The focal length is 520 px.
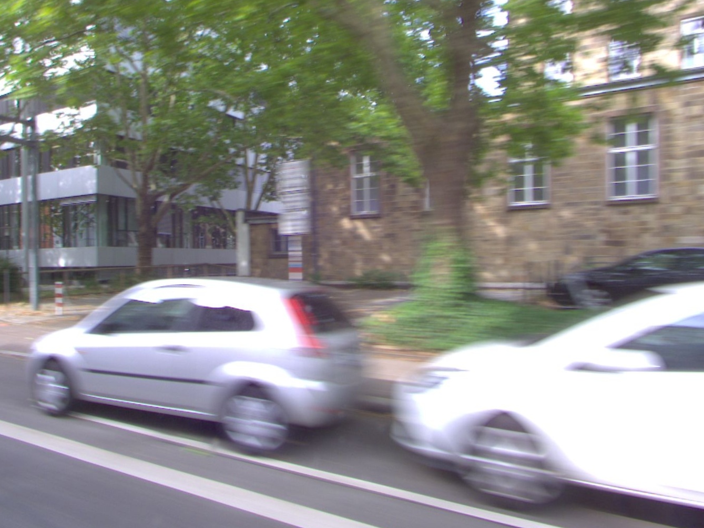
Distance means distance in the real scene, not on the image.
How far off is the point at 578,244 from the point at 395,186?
26.0ft

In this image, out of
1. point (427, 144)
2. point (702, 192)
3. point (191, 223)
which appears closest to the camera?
point (427, 144)

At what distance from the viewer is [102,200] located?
3101cm

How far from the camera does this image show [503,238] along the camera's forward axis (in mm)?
22424

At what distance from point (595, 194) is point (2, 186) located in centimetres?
3657

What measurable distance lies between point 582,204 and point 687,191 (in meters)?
3.27

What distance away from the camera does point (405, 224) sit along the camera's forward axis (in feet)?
79.4

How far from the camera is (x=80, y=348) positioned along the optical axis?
501 cm

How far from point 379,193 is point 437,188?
16.1 m

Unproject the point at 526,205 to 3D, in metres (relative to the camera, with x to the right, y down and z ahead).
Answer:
(7.07, -2.30, 22.19)

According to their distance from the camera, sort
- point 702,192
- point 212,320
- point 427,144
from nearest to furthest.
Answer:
point 212,320 < point 427,144 < point 702,192

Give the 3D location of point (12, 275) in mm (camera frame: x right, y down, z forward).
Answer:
(-11394, 374, 16147)

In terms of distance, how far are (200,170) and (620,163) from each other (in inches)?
714

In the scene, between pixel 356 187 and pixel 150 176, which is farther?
pixel 356 187

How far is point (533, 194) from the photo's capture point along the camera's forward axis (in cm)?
2213

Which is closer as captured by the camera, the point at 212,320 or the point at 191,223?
the point at 212,320

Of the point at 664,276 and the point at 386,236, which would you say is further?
the point at 386,236

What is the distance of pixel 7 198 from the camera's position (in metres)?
33.9

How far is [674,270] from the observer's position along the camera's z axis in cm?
1270

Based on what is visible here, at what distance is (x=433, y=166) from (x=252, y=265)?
20296 millimetres

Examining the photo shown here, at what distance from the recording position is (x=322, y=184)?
85.5ft

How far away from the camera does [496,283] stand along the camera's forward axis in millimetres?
22577

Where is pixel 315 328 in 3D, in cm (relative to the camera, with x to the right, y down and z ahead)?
(-31, 52, 427)
